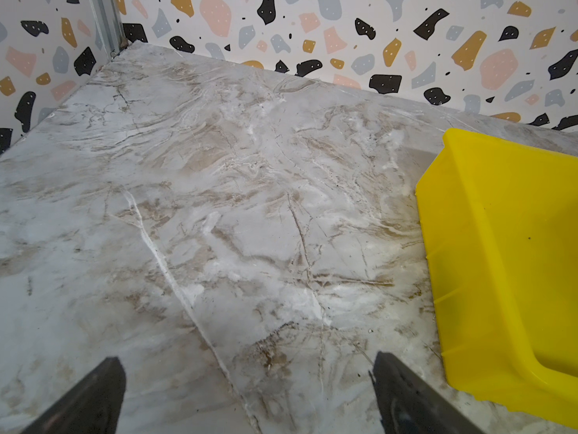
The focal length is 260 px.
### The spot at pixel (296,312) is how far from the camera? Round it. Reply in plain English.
The z-distance from the camera to the spot at pixel (296,312) is 9 inches.

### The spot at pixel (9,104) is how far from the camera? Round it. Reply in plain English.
The z-distance from the camera to the spot at pixel (9,104) is 12 inches.

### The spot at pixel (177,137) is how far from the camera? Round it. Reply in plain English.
The z-distance from the camera to the spot at pixel (177,137) is 13 inches.

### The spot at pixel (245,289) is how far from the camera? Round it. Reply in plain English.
The z-distance from the camera to the spot at pixel (245,289) is 9 inches.

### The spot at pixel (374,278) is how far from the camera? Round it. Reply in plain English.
The z-distance from the camera to the spot at pixel (374,278) is 11 inches.

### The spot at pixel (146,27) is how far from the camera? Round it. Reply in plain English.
The z-distance from the camera to the spot at pixel (146,27) is 19 inches.

